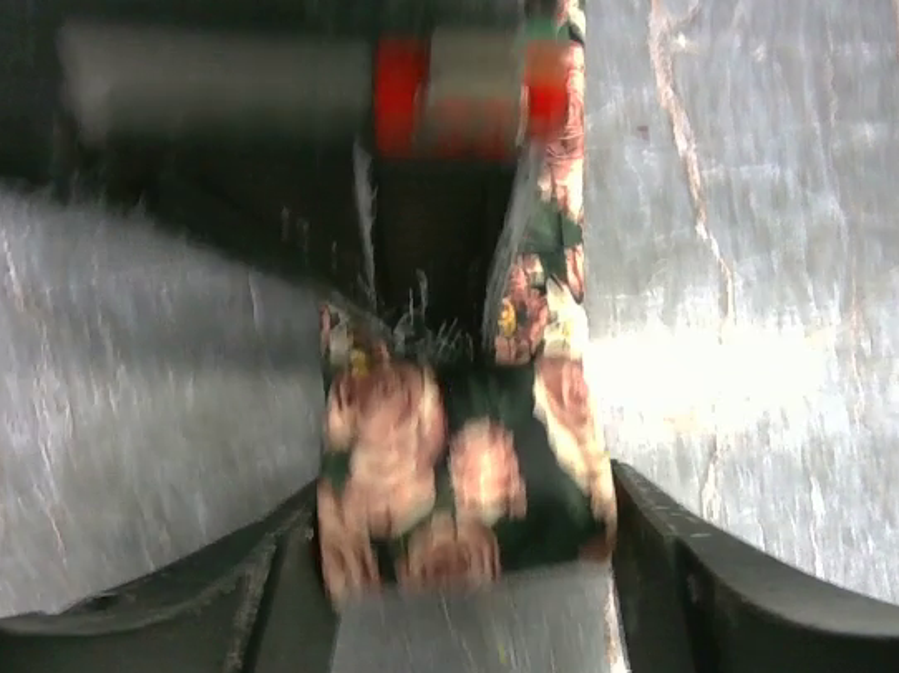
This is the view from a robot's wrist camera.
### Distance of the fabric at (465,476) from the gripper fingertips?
31 millimetres

